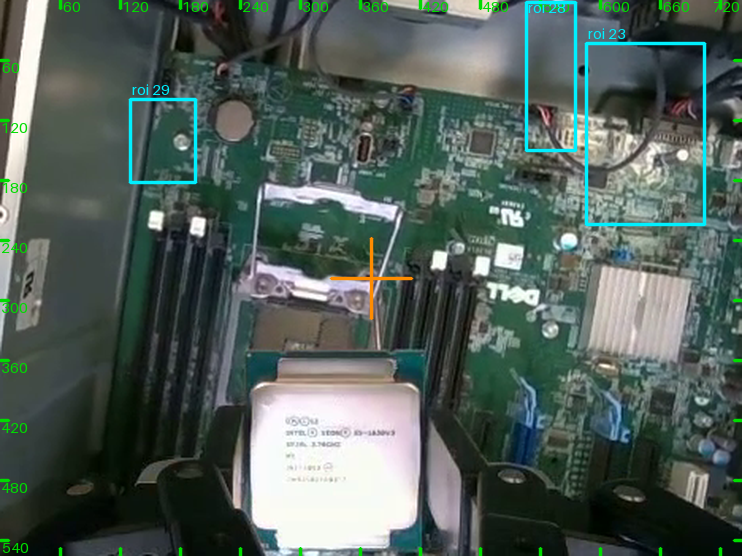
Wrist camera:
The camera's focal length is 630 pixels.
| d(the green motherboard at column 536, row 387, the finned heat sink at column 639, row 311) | 2.4 in |
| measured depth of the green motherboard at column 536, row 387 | 12.1 in |
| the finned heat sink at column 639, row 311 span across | 1.8 in |
